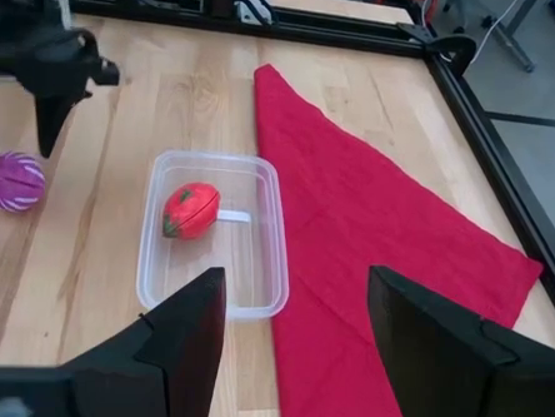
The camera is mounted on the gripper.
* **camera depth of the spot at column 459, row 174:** 54.9 centimeters
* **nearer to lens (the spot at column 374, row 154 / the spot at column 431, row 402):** The spot at column 431, row 402
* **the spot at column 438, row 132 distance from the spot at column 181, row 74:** 37.7 centimeters
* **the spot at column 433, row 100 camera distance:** 65.1 centimeters
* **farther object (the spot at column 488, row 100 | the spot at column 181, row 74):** The spot at column 488, row 100
